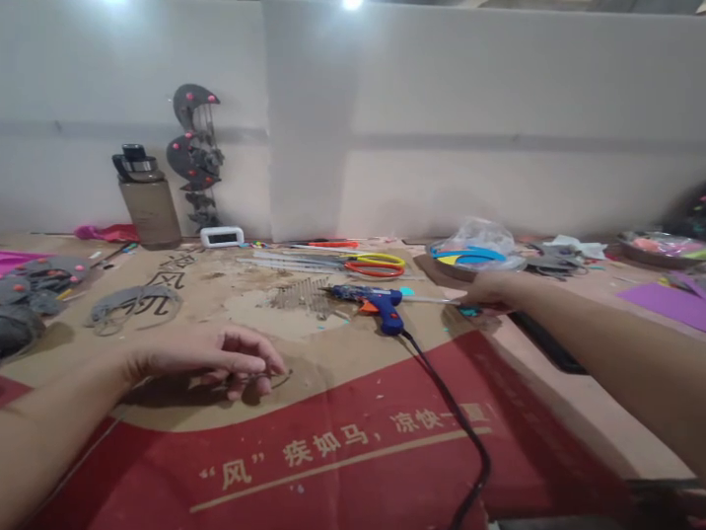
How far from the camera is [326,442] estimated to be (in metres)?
0.261

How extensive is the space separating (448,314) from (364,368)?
0.594ft

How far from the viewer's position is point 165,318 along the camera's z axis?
1.256ft

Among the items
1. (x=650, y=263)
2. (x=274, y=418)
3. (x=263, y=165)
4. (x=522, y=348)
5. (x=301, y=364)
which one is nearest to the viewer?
(x=274, y=418)

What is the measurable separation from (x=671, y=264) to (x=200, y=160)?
3.202ft

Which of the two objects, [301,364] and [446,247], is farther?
[446,247]

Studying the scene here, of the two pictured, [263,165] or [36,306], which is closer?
[36,306]

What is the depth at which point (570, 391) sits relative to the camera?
378 mm

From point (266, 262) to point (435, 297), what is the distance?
299mm

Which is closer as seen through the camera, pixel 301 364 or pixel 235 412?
pixel 235 412

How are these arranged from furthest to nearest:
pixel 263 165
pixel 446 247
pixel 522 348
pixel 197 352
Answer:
pixel 446 247 > pixel 263 165 > pixel 522 348 > pixel 197 352

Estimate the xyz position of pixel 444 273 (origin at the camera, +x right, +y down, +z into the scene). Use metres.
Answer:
(0.163, 0.020, 0.617)

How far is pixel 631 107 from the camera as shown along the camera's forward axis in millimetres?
654

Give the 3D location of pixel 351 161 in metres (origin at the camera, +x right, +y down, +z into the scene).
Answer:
(-0.008, -0.262, 0.607)

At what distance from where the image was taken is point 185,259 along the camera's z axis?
21.33 inches

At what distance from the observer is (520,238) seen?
2.809ft

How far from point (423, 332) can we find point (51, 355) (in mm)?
448

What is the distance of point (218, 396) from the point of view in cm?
28.3

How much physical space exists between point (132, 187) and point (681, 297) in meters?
0.992

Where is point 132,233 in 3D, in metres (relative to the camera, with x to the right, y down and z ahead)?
(-0.468, -0.089, 0.597)

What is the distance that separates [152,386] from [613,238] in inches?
38.04

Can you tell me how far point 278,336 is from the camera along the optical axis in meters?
0.380

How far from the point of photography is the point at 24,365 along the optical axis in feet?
0.932
